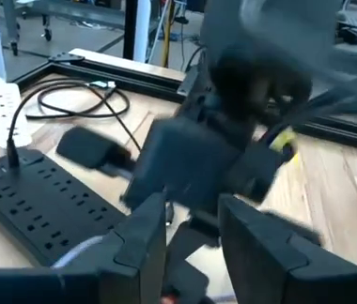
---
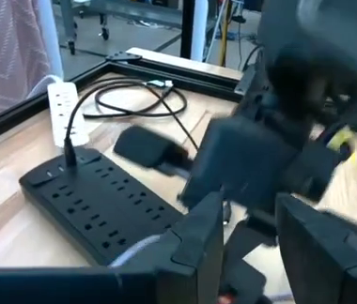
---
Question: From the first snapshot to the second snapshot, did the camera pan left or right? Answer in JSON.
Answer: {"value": "left"}

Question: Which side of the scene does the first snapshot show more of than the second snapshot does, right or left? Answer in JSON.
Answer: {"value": "right"}

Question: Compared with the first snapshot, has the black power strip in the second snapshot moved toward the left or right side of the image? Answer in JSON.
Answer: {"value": "right"}

